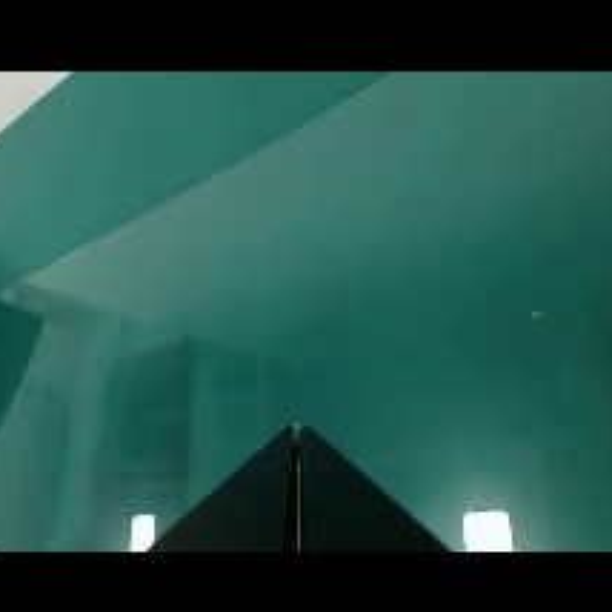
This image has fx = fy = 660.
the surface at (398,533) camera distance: 10.8 centimeters
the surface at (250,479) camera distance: 13.0 centimeters
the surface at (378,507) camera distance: 11.9 centimeters
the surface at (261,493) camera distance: 12.3 centimeters
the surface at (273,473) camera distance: 13.3 centimeters
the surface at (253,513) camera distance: 11.4 centimeters
